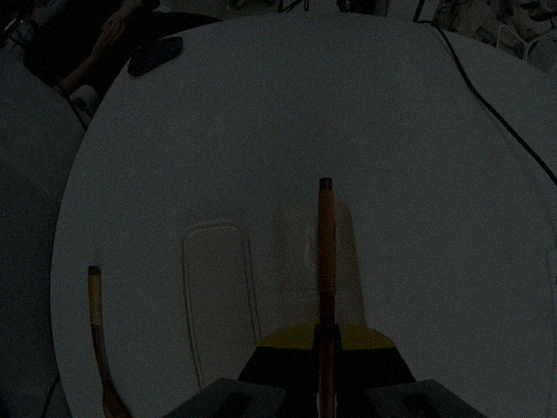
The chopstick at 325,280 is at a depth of 0.118 metres.
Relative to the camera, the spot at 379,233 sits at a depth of 0.170 metres.
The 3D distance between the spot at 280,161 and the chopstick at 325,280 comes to 0.116 metres.
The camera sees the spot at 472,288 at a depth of 0.141 metres.
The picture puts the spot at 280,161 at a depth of 0.203 metres.
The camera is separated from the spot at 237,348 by 0.149 metres.
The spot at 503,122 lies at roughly 0.185 metres from the camera.
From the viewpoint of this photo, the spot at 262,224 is 0.182 metres away.
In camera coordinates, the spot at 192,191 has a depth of 0.201 metres.
